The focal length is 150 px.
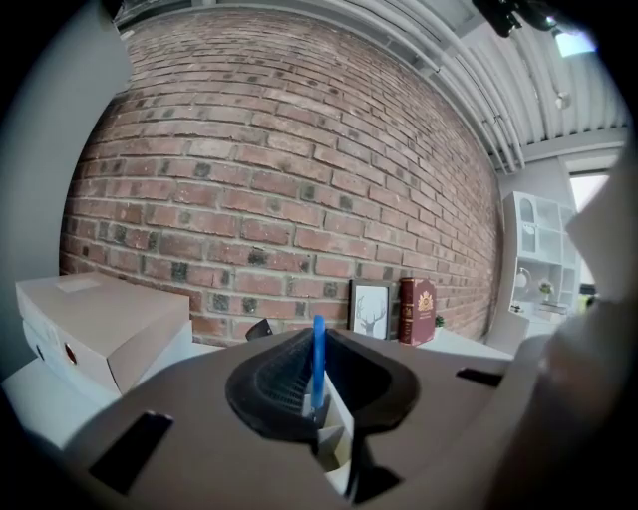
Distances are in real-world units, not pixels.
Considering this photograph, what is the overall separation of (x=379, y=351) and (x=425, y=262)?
603mm

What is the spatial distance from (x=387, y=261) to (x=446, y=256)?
0.405m

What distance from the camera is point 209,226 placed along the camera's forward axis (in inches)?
11.32

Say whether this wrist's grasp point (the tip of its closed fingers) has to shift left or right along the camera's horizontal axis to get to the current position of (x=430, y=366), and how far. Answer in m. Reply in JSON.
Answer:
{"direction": "right", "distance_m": 0.035}

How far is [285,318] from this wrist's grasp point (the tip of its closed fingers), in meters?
0.277

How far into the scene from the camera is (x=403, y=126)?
18.87 inches

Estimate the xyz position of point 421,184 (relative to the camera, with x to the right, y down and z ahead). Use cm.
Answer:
(41.3, -28.4, 50.6)

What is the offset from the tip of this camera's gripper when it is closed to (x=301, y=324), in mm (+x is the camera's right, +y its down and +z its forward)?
(-52, 125, 255)

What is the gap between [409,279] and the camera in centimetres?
43.8

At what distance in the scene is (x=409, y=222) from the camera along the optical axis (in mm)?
481

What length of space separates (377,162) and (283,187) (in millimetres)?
321

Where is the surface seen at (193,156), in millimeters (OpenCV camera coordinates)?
(-298, -236, 260)

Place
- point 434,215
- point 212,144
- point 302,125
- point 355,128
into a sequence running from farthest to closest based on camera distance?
point 434,215, point 355,128, point 302,125, point 212,144

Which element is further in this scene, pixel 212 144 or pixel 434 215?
pixel 434 215

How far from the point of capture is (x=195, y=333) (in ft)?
0.912

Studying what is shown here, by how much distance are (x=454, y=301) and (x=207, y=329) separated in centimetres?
107.5

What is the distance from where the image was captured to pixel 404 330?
0.414 m

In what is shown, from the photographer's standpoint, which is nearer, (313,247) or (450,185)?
(313,247)

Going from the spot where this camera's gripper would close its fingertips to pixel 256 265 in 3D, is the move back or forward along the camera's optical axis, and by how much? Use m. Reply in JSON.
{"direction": "forward", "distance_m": 0.216}

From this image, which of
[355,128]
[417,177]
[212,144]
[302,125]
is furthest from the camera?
[417,177]

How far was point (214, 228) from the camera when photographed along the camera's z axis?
291 mm

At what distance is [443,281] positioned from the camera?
583mm

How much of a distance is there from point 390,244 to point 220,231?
470 mm

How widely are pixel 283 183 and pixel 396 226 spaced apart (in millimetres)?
368

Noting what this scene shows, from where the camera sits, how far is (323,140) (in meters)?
0.365

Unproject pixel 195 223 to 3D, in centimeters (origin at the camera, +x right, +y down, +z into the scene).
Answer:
(-27.2, -7.0, 27.6)
